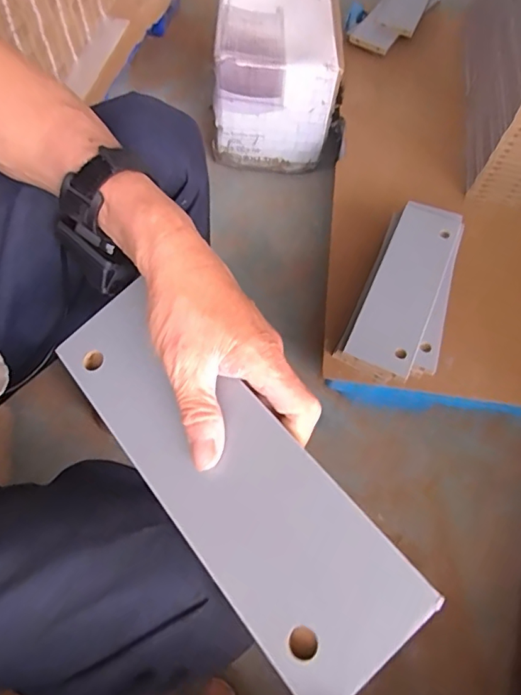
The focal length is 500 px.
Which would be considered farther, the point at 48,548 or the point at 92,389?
the point at 92,389

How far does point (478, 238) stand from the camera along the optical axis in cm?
87.4

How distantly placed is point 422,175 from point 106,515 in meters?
0.832

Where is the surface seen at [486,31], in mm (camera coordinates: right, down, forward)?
(402, -565, 884)

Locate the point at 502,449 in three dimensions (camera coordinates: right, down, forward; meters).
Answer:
(0.380, 0.160, 0.804)

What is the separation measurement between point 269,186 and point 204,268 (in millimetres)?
779

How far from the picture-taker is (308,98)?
0.872m

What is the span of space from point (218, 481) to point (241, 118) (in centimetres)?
80.4

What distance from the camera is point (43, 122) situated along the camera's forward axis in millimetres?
322

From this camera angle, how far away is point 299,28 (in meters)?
0.899

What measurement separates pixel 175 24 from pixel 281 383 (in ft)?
4.378

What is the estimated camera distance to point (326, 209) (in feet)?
3.286

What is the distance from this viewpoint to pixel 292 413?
0.293 meters

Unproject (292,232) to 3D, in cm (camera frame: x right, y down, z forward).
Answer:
(6.1, -22.3, 96.1)

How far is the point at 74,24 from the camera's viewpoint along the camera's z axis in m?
0.901

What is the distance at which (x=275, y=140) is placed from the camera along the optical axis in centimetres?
96.2

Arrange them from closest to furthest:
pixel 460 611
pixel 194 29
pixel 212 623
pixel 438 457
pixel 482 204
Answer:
pixel 212 623, pixel 460 611, pixel 438 457, pixel 482 204, pixel 194 29

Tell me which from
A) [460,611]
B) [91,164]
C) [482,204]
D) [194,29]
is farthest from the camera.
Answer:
[194,29]

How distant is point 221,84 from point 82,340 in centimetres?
69.0

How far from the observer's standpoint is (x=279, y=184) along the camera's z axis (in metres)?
1.031

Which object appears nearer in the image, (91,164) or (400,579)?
(400,579)

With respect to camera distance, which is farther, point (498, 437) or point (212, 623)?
point (498, 437)

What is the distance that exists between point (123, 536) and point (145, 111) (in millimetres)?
315
